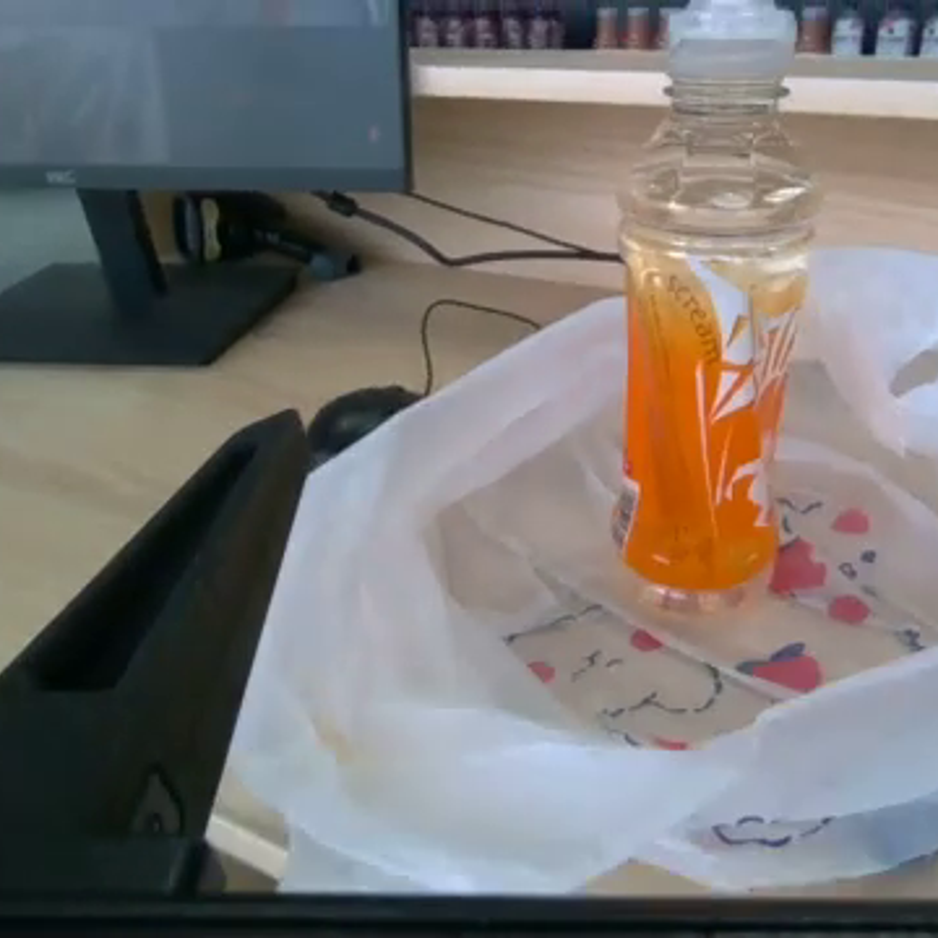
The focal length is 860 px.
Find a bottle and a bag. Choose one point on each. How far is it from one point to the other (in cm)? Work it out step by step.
Bottle: pixel (723, 194), depth ~ 26.9 cm
Bag: pixel (509, 733), depth ~ 24.8 cm
Gap across the image ~ 17.6 cm
Depth gap = 26.9 - 24.8 = 2.1 cm
Distance = sqrt(gap across the image**2 + depth gap**2) = sqrt(17.6**2 + 2.1**2) = 17.7 cm
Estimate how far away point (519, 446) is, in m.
0.407
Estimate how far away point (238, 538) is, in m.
0.097
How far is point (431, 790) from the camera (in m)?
0.234
